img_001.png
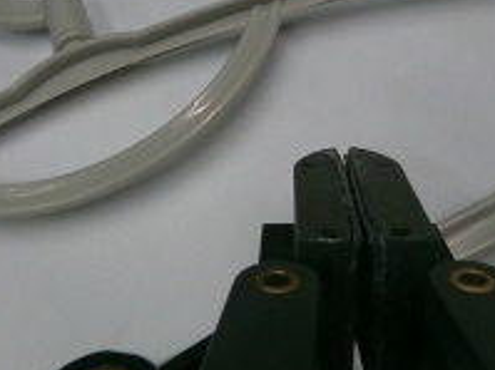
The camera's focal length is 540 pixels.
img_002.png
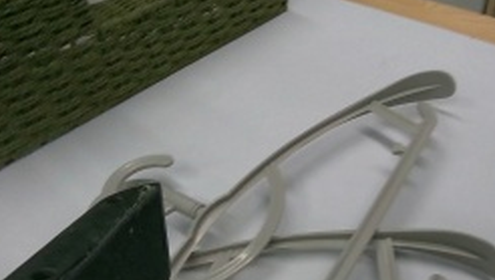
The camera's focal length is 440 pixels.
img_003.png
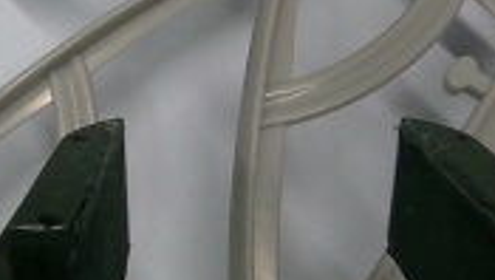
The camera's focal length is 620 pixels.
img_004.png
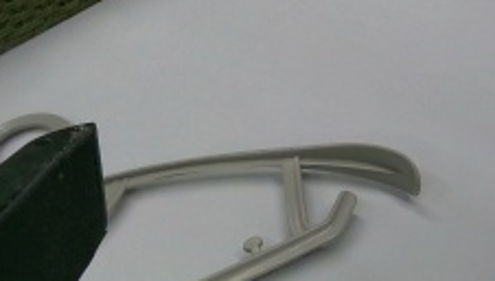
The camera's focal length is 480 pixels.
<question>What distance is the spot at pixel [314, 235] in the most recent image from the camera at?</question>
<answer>About 0.245m.</answer>
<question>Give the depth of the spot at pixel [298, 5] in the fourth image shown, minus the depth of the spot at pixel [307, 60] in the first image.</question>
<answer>0.265m.</answer>
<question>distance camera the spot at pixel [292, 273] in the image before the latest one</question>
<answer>About 0.148m.</answer>
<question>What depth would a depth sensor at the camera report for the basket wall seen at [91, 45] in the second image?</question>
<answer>About 0.412m.</answer>
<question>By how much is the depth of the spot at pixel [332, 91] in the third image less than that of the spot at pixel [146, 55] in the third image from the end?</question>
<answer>0.317m.</answer>
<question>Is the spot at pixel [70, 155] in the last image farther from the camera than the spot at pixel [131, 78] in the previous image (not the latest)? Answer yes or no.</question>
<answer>No.</answer>
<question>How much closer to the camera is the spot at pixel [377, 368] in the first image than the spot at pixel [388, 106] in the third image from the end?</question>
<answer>0.290m.</answer>
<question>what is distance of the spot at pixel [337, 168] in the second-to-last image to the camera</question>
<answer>About 0.158m.</answer>
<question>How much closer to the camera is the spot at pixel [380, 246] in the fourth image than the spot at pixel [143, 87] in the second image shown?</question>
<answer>0.216m.</answer>
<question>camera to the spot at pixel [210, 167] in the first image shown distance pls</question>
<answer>About 0.147m.</answer>
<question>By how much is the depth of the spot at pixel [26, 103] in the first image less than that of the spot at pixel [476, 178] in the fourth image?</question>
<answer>0.094m.</answer>
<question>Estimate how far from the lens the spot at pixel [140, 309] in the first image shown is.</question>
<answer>About 0.132m.</answer>
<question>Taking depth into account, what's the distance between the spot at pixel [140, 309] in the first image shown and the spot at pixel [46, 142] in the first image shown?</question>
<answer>About 0.061m.</answer>
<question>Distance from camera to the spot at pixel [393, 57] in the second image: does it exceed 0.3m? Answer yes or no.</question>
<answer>Yes.</answer>
